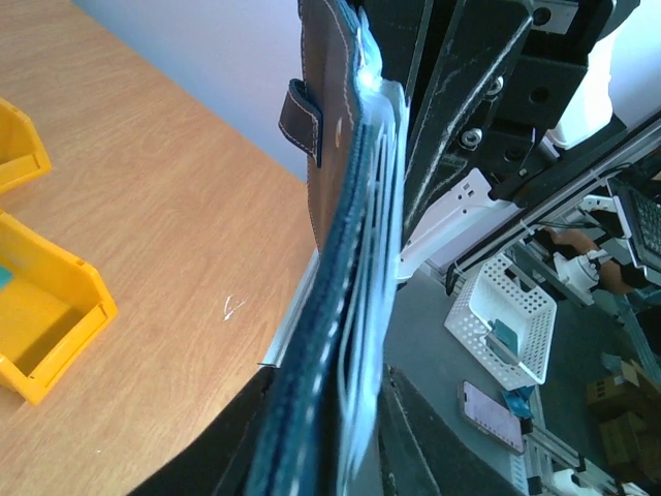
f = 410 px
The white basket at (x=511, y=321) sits 96.7 cm from the camera.
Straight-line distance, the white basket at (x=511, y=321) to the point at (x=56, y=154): 96.8 cm.
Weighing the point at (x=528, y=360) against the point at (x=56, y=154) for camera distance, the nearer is the point at (x=56, y=154).
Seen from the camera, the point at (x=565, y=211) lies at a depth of 77.7 cm.
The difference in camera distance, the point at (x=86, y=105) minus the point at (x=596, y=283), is -75.1 cm.
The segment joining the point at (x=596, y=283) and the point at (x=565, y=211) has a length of 79.3 cm.
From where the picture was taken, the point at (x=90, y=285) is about 42.2 cm away.
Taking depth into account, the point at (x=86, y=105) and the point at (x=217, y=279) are 35.1 cm apart.
